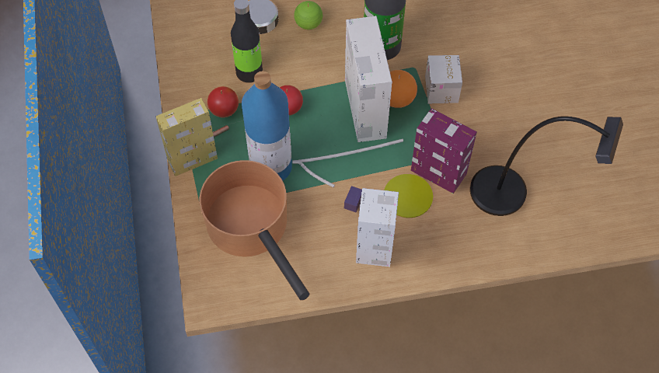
Find the depth of the can near x=263, y=15. I need it in m.
2.20
How far is the can near x=263, y=15 to the box near x=367, y=78? I need it in m.
0.42
The box near x=367, y=78: more than 3 meters from the lens or not?
No.
what is distance of the coaster near x=411, y=195 to the camera
I need it in m.
2.00
What is the depth value of the spot at x=481, y=207? I need it in m.
1.97
